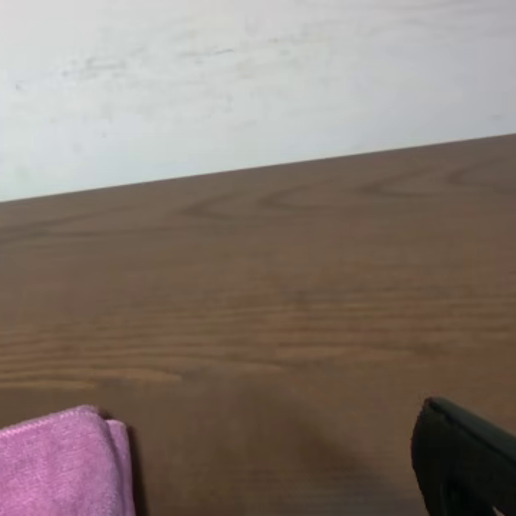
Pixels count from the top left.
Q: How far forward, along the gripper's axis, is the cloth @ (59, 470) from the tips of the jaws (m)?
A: 0.101 m
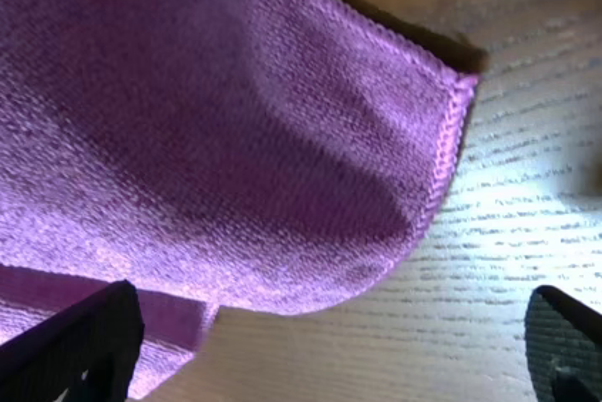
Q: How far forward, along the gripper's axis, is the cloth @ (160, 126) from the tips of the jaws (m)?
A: 0.030 m
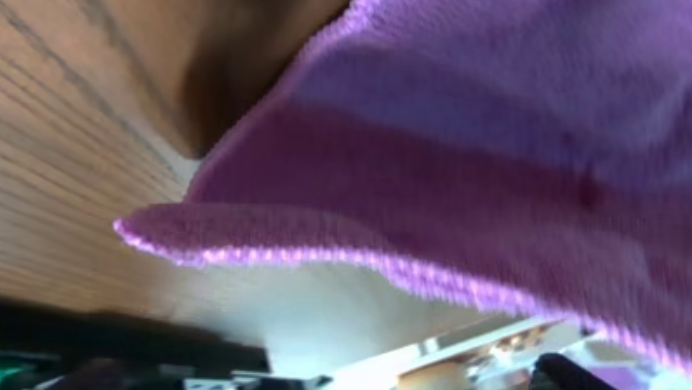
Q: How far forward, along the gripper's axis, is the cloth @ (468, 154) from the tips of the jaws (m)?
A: 0.096 m
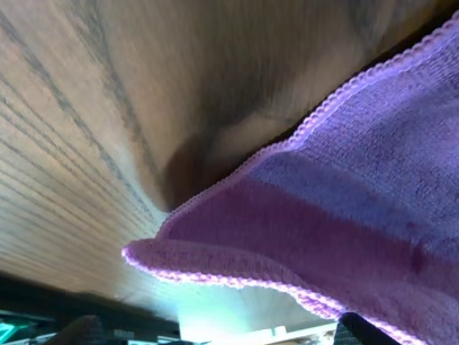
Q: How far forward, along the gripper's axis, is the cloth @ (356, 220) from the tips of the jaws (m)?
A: 0.080 m
